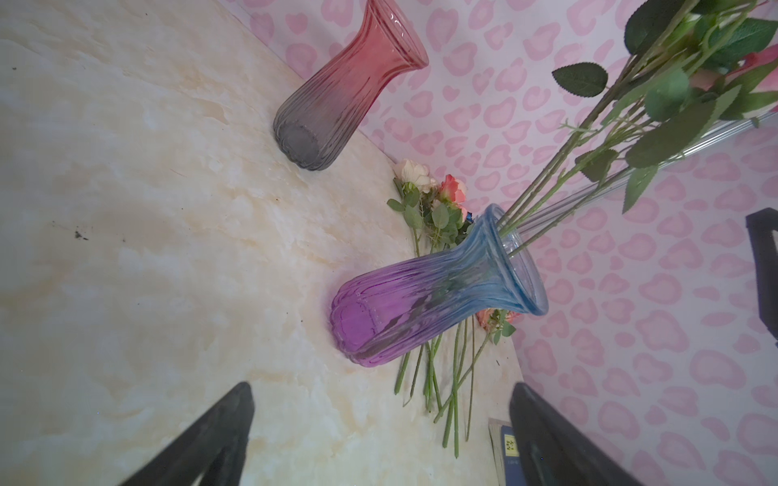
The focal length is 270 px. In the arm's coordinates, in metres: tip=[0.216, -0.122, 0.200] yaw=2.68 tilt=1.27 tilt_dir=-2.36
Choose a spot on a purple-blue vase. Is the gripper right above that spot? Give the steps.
Purple-blue vase: at (393, 308)
Going straight down, the gripper lands at: (182, 441)
Offset right in the picture ≈ 0.128 m
Offset up in the picture ≈ 0.108 m
Picture right, in the arm's axes = (cos(yaw), sin(yaw)) = (cos(2.68), sin(2.68)) = (-0.895, 0.445)
Picture up, in the arm's axes = (-sin(yaw), cos(yaw)) = (-0.445, -0.895)
Move = offset right × picture right + offset up × picture up = 0.128 × (-0.895, 0.445) + 0.108 × (-0.445, -0.895) = (-0.163, -0.040) m
New position = tip + move = (0.216, -0.122) + (-0.163, -0.040) = (0.053, -0.162) m
Distance to move = √((-0.163)² + (-0.040)²) = 0.168 m
Lined up (within 0.02 m)? 0.168 ≥ 0.02, so no
